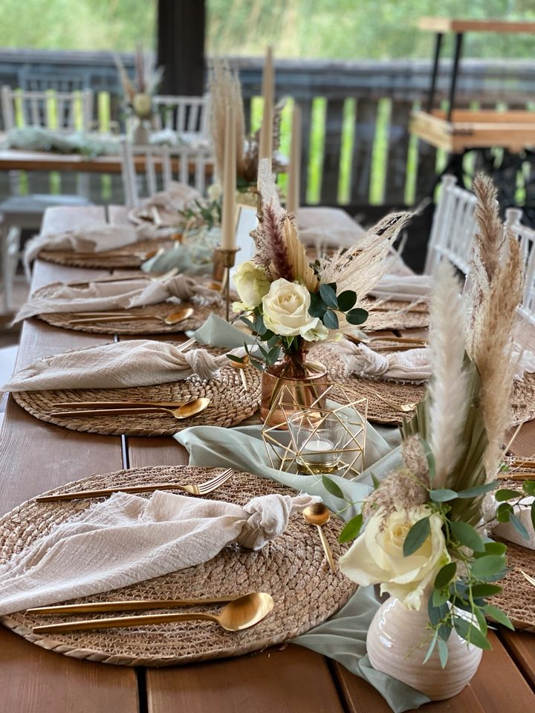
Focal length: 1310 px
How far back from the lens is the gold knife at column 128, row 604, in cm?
123.7 cm
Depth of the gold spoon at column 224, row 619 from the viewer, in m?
1.234 m
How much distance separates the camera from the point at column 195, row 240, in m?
2.394 m
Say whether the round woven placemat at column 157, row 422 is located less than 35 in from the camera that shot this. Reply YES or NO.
NO
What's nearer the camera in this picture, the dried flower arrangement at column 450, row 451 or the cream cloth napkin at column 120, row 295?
The dried flower arrangement
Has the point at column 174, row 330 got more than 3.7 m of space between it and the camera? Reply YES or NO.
NO
